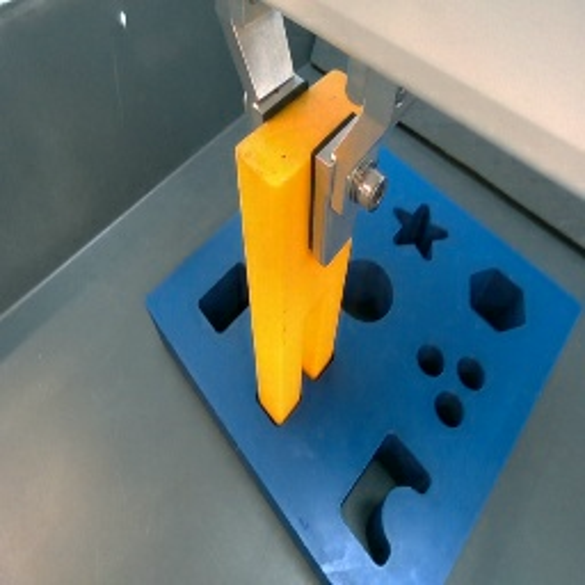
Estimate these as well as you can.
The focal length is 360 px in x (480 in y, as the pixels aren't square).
For this image, determine the depth of the point at (252, 257). 0.143 metres
Tell me how far into the scene the point at (293, 124) sits, measured from the camera. 0.122 metres
Which one is less deep in the scene, the point at (252, 490) or the point at (460, 99)? the point at (460, 99)
Which is the far one, the point at (371, 35) or the point at (419, 430)? the point at (419, 430)
What's the depth of the point at (117, 558) in this frame? 0.235 metres
The point at (460, 99) from the point at (371, 35), distance? 0.021 metres
